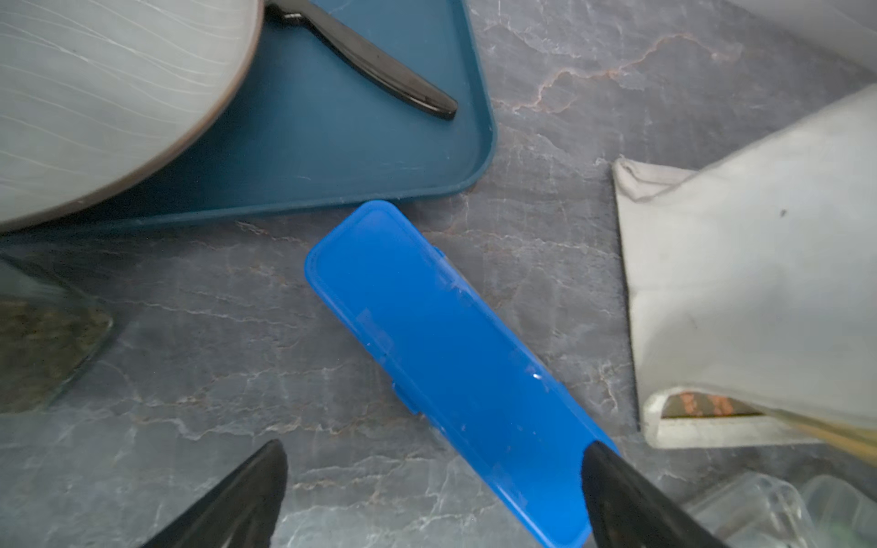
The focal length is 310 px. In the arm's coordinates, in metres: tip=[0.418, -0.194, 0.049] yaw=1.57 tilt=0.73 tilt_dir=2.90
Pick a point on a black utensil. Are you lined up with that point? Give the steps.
Black utensil: at (370, 61)
Where the gripper would land, going straight down: (415, 421)
Gap right in the picture ~ -0.028 m
Gap up in the picture ~ 0.170 m
Picture right, in the arm's axes = (cos(yaw), sin(yaw)) = (cos(1.57), sin(1.57)) = (0.001, 1.000)
Picture up, in the arm's axes = (-sin(yaw), cos(yaw)) = (-1.000, 0.001)
Move = gap right * picture right + gap up * picture up = -0.028 * (0.001, 1.000) + 0.170 * (-1.000, 0.001) = (-0.170, -0.028) m
New position = tip + move = (0.418, -0.194) + (-0.170, -0.028) = (0.248, -0.222) m
Distance to move = sqrt((-0.170)**2 + (-0.028)**2) = 0.172 m
Lined up (within 0.02 m)? 0.172 >= 0.02, so no
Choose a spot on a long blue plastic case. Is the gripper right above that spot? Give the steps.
Long blue plastic case: at (426, 332)
Where the gripper would land, going straight down: (415, 421)
Gap right in the picture ~ 0.001 m
Gap up in the picture ~ 0.036 m
Picture right, in the arm's axes = (cos(yaw), sin(yaw)) = (cos(1.57), sin(1.57)) = (0.001, 1.000)
Picture up, in the arm's axes = (-sin(yaw), cos(yaw)) = (-1.000, 0.001)
Move = gap right * picture right + gap up * picture up = 0.001 * (0.001, 1.000) + 0.036 * (-1.000, 0.001) = (-0.036, 0.001) m
New position = tip + move = (0.418, -0.194) + (-0.036, 0.001) = (0.382, -0.193) m
Distance to move = sqrt((-0.036)**2 + 0.001**2) = 0.036 m
Lined up (within 0.02 m)? 0.036 >= 0.02, so no
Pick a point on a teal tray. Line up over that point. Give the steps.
Teal tray: at (332, 157)
Where the gripper would land, going straight down: (415, 421)
Gap right in the picture ~ -0.044 m
Gap up in the picture ~ 0.119 m
Picture right, in the arm's axes = (cos(yaw), sin(yaw)) = (cos(1.57), sin(1.57)) = (0.001, 1.000)
Picture up, in the arm's axes = (-sin(yaw), cos(yaw)) = (-1.000, 0.001)
Move = gap right * picture right + gap up * picture up = -0.044 * (0.001, 1.000) + 0.119 * (-1.000, 0.001) = (-0.119, -0.044) m
New position = tip + move = (0.418, -0.194) + (-0.119, -0.044) = (0.299, -0.238) m
Distance to move = sqrt((-0.119)**2 + (-0.044)**2) = 0.127 m
Already lined up (within 0.02 m)? 0.127 >= 0.02, so no
